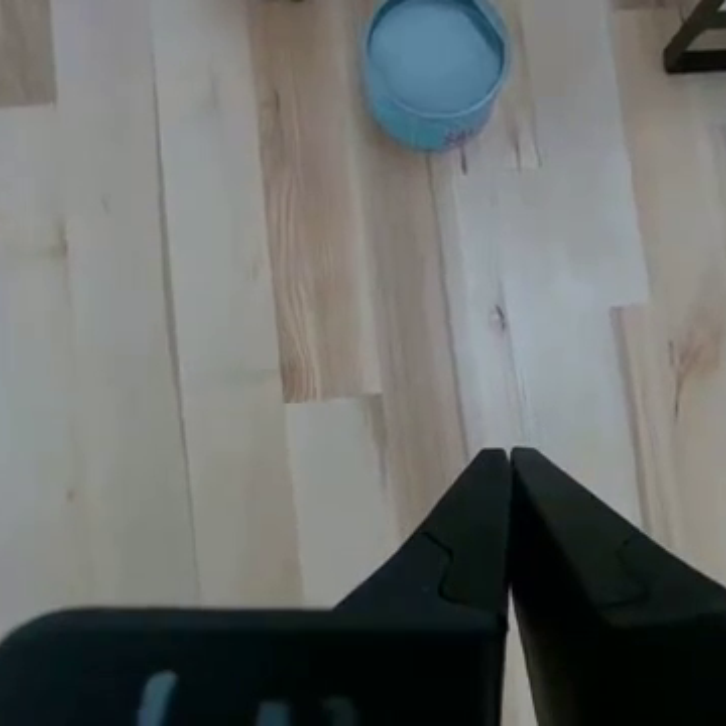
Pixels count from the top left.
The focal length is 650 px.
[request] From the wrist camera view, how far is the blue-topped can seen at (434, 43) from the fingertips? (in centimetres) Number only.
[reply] 24.2
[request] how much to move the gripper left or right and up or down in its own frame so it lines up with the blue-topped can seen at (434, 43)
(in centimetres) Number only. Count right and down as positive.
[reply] -1.6, -9.0
